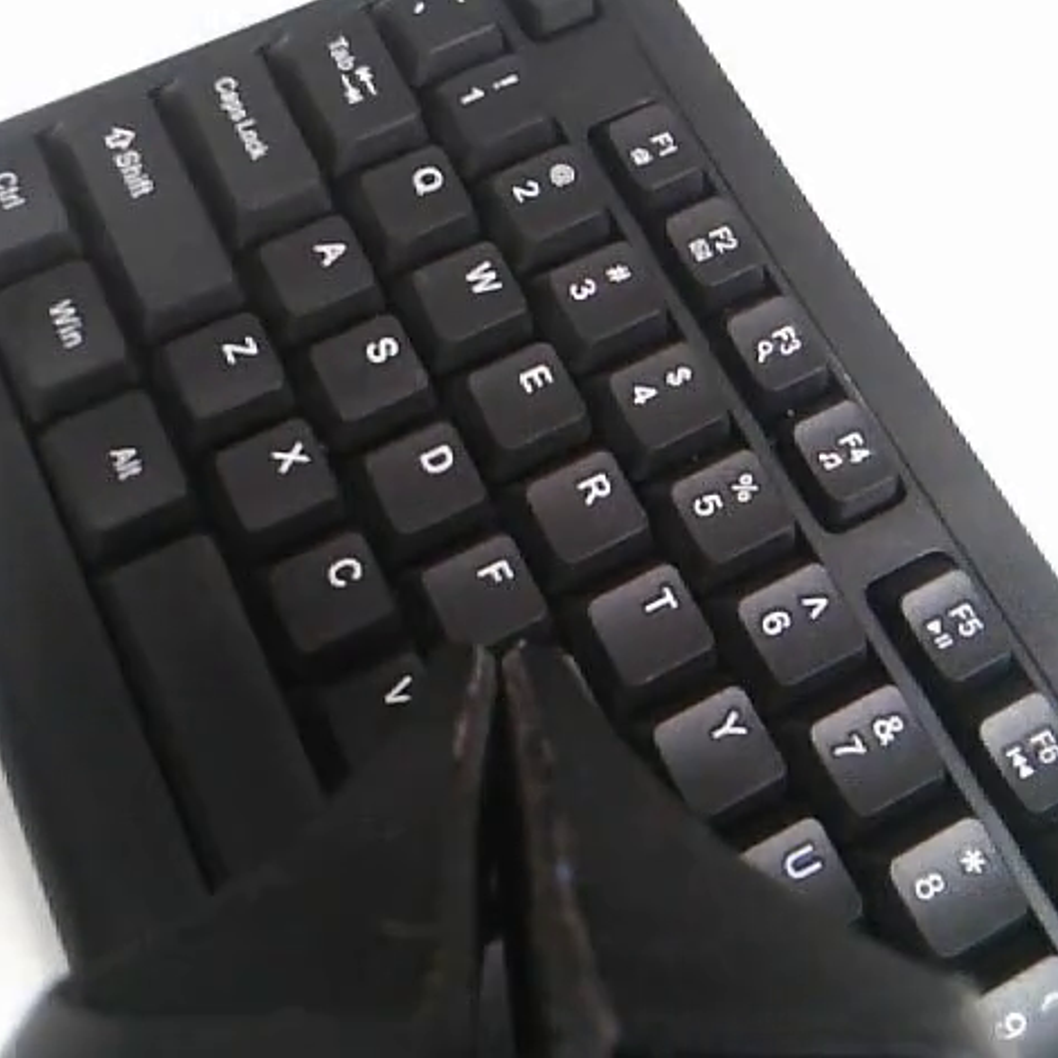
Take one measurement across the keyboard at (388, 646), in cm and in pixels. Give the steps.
Physical span ≈ 14.6 cm
Edge pixels: (8, 770), (974, 457)
Span in the image = sqrt((974 - 8)^2 + (770 - 457)^2) = 1015 px
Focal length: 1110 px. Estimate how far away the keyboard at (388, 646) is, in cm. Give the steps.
Depth = focal length * physical span / span in the image = 1110 * 14.6 / 1015 = 16.0 cm
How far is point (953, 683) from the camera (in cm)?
15.2
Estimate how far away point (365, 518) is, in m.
0.159
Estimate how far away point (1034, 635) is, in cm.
15.8
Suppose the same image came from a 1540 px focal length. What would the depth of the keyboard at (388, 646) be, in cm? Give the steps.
Depth = focal length * physical span / span in the image = 1540 * 14.6 / 1015 = 22.2 cm
